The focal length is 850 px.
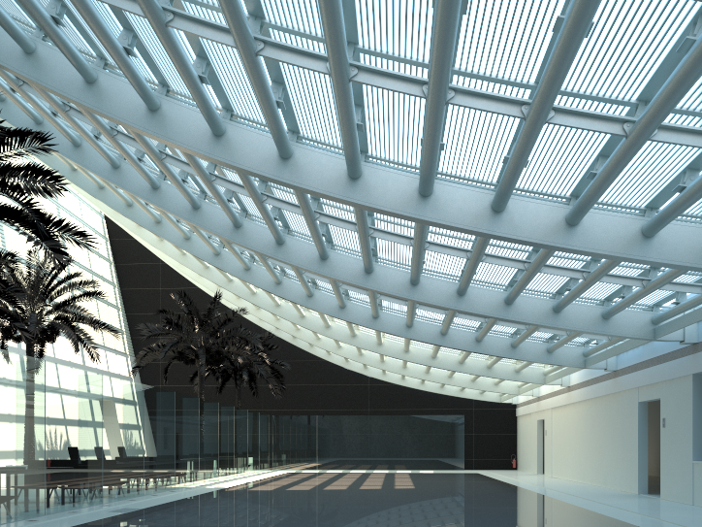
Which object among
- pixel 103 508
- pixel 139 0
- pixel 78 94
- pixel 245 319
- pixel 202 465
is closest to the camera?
pixel 139 0

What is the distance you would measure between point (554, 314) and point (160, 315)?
29.3 meters

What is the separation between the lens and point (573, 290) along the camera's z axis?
50.0 feet

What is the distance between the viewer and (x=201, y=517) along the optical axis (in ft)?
45.4

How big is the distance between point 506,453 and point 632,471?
66.4ft

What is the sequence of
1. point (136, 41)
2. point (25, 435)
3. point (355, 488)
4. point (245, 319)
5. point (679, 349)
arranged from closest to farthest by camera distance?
1. point (136, 41)
2. point (25, 435)
3. point (679, 349)
4. point (355, 488)
5. point (245, 319)

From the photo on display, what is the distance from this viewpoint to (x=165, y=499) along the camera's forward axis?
18462 millimetres

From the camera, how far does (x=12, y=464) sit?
12.6 meters

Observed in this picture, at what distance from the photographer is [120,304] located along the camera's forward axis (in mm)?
42663

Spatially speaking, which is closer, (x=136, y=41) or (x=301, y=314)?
(x=136, y=41)

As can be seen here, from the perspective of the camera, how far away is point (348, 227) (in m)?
14.7

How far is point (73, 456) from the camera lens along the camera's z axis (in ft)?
49.4

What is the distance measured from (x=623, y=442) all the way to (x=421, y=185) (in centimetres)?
1350

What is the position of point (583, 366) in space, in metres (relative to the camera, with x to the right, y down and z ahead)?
(6.24, 2.75, 22.87)

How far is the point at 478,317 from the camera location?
20.4 meters

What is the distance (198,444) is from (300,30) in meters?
18.2

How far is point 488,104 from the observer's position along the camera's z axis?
339 inches

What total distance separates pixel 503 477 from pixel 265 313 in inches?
476

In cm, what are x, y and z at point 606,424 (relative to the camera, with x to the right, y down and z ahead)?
(724, 451, 2380)

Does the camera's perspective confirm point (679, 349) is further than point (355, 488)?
No

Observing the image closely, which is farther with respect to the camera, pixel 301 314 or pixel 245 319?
pixel 245 319

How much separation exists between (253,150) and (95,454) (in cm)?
781

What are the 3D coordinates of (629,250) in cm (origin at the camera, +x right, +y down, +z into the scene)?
(355, -13, 1118)
